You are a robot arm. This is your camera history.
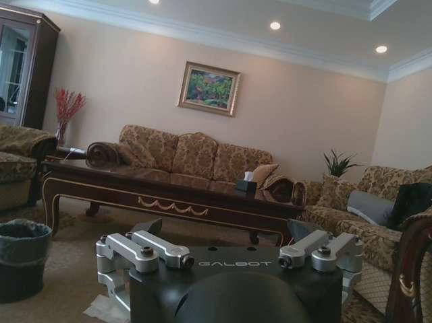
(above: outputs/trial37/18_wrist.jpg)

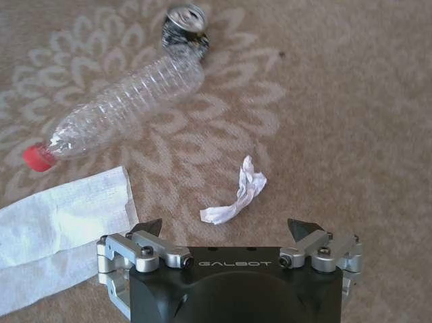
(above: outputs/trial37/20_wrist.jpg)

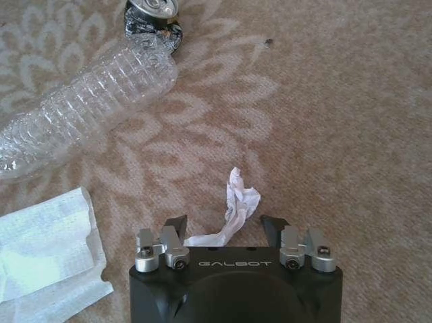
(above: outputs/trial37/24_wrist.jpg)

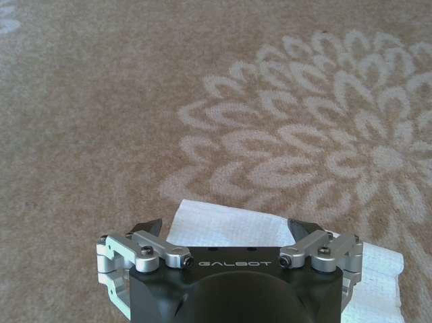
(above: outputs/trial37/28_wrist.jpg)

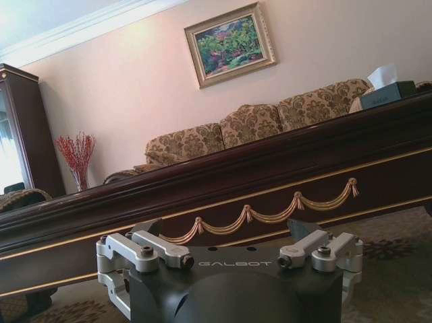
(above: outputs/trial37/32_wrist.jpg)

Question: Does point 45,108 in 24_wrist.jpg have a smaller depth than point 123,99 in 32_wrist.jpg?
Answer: Yes.

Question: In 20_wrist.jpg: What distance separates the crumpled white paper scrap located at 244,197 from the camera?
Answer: 0.27 m.

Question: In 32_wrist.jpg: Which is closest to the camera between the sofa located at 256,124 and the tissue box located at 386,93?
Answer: The tissue box.

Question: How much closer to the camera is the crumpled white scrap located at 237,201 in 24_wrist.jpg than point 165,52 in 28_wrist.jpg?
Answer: 0.14 m.

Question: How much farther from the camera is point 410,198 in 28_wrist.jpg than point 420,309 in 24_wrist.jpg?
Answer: 0.06 m.

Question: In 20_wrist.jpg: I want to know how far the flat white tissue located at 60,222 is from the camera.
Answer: 0.30 m.

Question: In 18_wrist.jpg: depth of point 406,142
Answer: 3.35 m.

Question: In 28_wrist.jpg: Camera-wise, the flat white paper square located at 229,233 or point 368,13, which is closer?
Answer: The flat white paper square located at 229,233.

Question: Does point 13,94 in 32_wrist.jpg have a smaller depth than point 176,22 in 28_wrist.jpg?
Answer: No.

